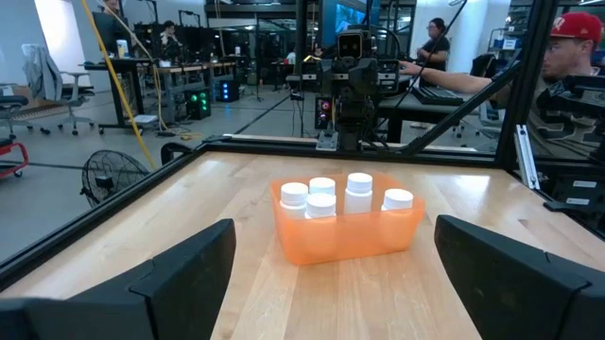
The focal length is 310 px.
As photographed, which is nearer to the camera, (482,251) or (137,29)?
(482,251)

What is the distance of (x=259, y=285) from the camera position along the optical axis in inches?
13.18

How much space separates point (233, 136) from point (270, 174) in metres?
0.268

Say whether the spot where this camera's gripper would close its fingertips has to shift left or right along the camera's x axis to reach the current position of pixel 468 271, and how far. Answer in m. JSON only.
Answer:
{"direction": "right", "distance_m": 0.037}

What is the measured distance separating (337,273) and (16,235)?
2341 mm

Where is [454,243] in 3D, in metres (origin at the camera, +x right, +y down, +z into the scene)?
(0.046, 0.022, 0.095)

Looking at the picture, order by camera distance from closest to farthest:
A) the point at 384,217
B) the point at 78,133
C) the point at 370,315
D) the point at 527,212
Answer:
the point at 370,315 < the point at 384,217 < the point at 527,212 < the point at 78,133

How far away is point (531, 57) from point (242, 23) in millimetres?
4498

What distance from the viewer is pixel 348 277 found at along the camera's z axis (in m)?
0.352

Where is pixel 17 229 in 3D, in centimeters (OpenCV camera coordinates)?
(-179.8, 35.6, 189.5)

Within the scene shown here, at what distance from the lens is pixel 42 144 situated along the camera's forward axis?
11.278 ft

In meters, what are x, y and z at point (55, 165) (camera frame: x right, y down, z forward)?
(-2.385, -0.070, 2.892)

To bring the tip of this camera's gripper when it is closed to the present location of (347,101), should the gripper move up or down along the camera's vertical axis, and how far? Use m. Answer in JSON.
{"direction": "up", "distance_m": 0.180}

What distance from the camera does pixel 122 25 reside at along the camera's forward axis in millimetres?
3481

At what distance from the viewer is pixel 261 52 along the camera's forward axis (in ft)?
15.027

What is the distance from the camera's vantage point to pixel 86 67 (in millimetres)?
3605

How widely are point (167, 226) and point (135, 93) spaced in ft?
12.777

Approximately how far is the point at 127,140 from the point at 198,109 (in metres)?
0.973

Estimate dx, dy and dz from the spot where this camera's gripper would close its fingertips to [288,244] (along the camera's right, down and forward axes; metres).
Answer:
(-0.029, 0.064, 0.249)

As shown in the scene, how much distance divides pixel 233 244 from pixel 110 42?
4.337 meters

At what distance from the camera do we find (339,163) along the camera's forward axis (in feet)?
2.348

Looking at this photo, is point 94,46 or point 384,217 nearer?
point 384,217

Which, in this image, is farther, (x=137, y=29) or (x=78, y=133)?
(x=78, y=133)

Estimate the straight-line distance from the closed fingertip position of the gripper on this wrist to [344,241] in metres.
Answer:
0.267

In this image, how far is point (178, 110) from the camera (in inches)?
162.63

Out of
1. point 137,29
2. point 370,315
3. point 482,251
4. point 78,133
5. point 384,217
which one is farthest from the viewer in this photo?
point 78,133

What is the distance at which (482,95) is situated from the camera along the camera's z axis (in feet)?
2.153
